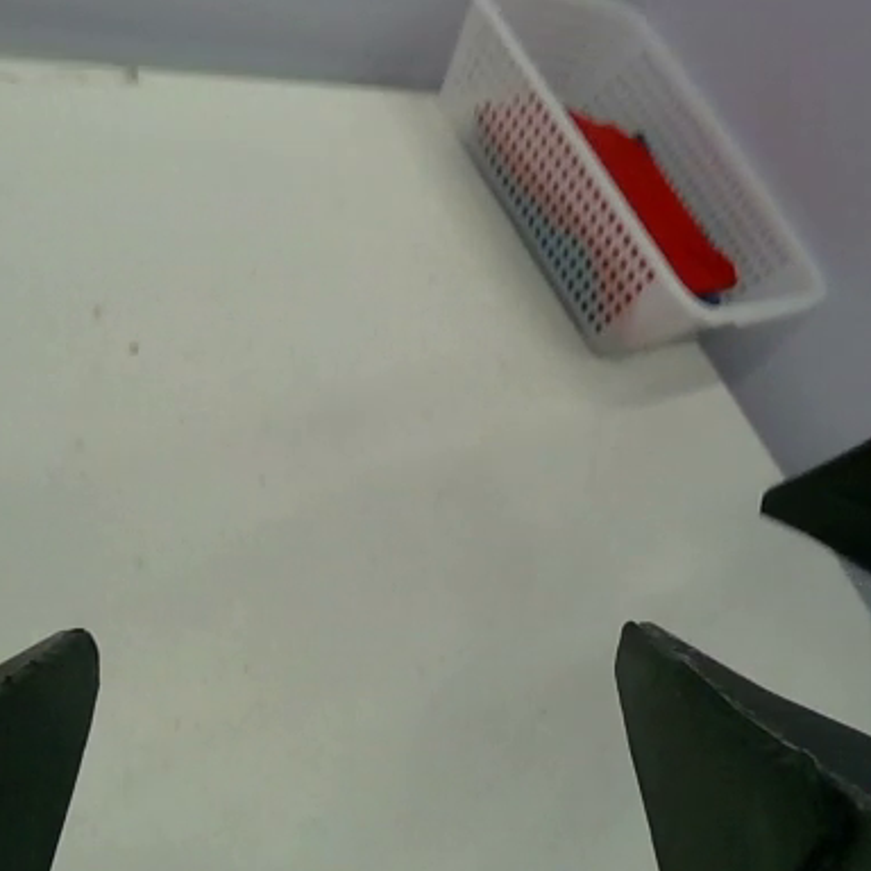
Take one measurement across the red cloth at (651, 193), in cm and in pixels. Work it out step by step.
True span ≈ 19.2 cm
Edge pixels: (601, 123), (721, 291)
Apparent span = √((721 − 601)² + (291 − 123)²) = 206 px
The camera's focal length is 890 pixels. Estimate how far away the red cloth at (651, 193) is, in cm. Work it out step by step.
Depth = focal length × true span / apparent span = 890 × 19.2 / 206 = 83.0 cm
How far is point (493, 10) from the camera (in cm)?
66.4
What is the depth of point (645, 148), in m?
0.846
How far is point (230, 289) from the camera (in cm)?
52.7
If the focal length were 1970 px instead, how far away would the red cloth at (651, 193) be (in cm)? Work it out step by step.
Depth = focal length × true span / apparent span = 1970 × 19.2 / 206 = 183.6 cm
